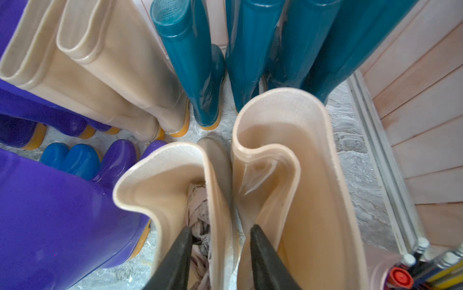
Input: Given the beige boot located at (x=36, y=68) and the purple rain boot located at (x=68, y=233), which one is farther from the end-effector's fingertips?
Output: the beige boot
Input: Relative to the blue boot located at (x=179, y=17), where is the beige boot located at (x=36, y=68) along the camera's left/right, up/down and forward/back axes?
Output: 6.4 in left / 1.5 in down / 0.7 in forward
